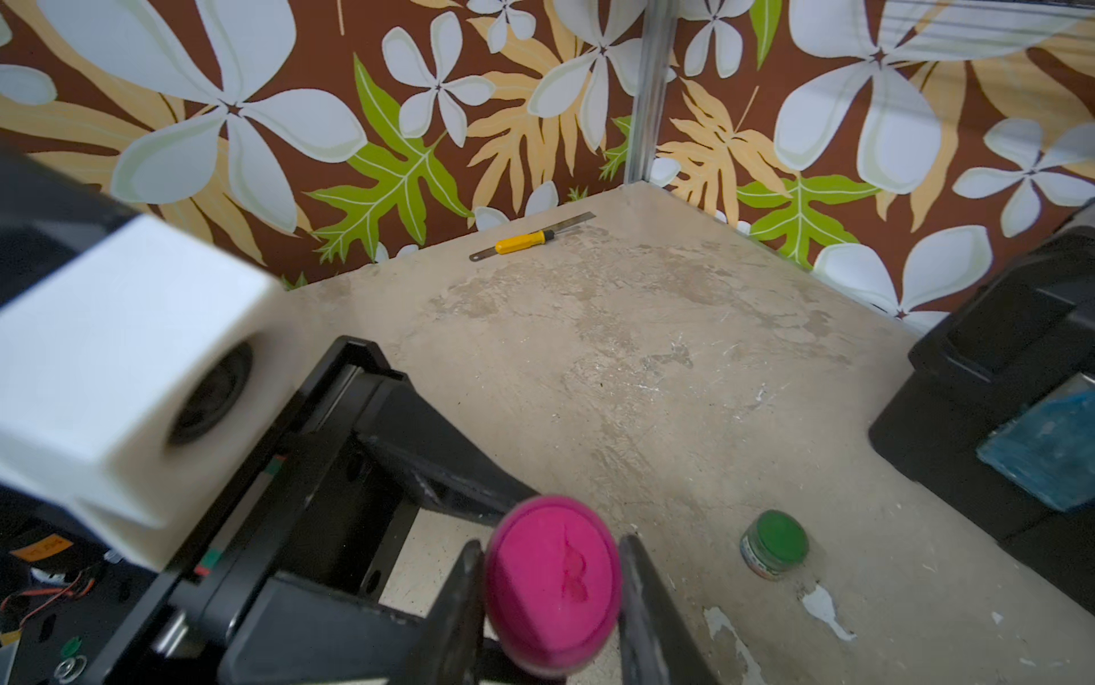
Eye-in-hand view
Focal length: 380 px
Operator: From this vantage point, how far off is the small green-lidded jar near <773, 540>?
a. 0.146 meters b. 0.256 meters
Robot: b. 0.256 meters
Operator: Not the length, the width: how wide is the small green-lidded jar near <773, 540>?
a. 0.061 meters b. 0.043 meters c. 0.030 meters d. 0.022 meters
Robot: b. 0.043 meters
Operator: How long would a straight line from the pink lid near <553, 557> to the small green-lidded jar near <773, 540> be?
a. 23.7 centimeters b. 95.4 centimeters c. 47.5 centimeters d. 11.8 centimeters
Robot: a. 23.7 centimeters
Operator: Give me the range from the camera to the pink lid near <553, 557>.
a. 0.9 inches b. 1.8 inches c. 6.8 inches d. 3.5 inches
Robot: d. 3.5 inches
